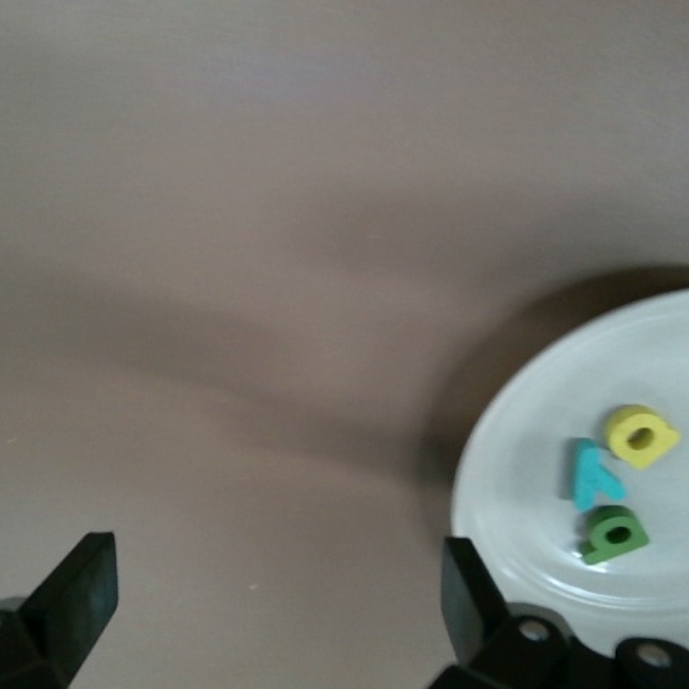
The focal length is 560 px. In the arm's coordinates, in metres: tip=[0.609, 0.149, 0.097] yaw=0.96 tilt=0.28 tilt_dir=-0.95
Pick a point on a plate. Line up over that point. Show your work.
Plate: pixel (688, 355)
Spot straight below the gripper: (315, 394)
Gap right in the picture ≈ 0.156 m
Gap up in the picture ≈ 0.027 m
Picture right, in the arm's axes = (cos(yaw), sin(yaw)) = (cos(0.96), sin(0.96)) = (0.574, 0.819)
Picture up, in the arm's axes = (-sin(yaw), cos(yaw)) = (-0.819, 0.574)
Move = gap right * picture right + gap up * picture up = 0.156 * (0.574, 0.819) + 0.027 * (-0.819, 0.574) = (0.067, 0.143) m
Goal = tip + move = (0.609, 0.149) + (0.067, 0.143) = (0.676, 0.292) m
Length of the move = sqrt(0.067^2 + 0.143^2) = 0.158 m
Lined up to begin with (within 0.02 m)? 0.158 >= 0.02, so no
